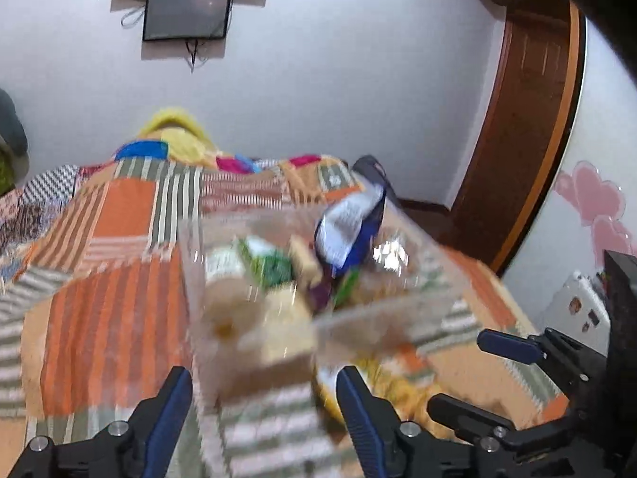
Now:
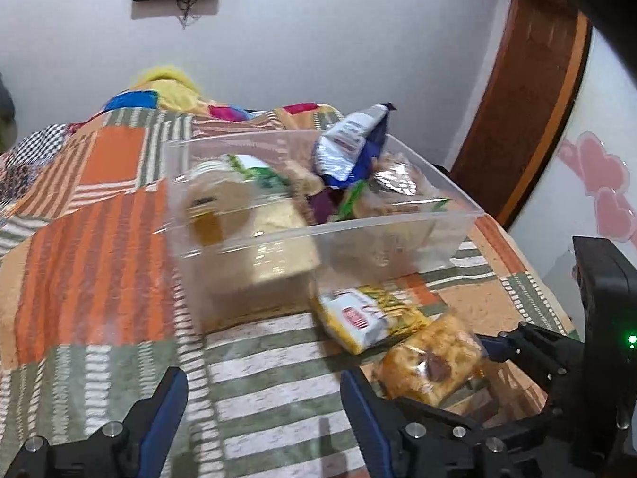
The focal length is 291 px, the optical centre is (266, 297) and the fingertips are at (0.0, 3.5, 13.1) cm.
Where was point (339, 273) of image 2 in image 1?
[337, 348]
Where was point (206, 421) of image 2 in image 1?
[221, 476]
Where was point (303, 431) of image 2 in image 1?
out of view
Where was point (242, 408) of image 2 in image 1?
[251, 465]
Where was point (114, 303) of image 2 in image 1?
[137, 371]
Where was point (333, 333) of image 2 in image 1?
[328, 407]
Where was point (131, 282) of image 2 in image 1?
[151, 351]
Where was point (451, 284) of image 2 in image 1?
[441, 348]
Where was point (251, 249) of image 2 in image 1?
[260, 343]
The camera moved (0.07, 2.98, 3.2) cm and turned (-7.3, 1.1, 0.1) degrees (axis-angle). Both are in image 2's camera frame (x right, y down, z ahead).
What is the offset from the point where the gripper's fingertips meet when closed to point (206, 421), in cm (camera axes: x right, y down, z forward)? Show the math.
In image 1: (221, 476)
Lens distortion: too large to triangulate
Depth by eye ≈ 15.9 cm
Right of the camera ≈ -3.6 cm
Down from the camera ≈ 7.4 cm
From the fingertips = (right, down, depth) - fingertips = (-3.6, 7.4, 15.9) - (0.0, 3.5, 13.1) = (-3.6, 3.9, 2.8) cm
Would the fingertips close on that exact spot? no
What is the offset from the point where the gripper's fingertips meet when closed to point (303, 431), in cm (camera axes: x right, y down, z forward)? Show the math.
In image 1: out of view, so can't triangulate
Depth by eye ≈ 15.1 cm
Right of the camera ≈ 2.1 cm
Down from the camera ≈ 7.6 cm
From the fingertips = (right, down, depth) - fingertips = (2.1, 7.6, 15.1) - (0.0, 3.5, 13.1) = (2.1, 4.1, 2.0) cm
Would the fingertips close on that exact spot? no
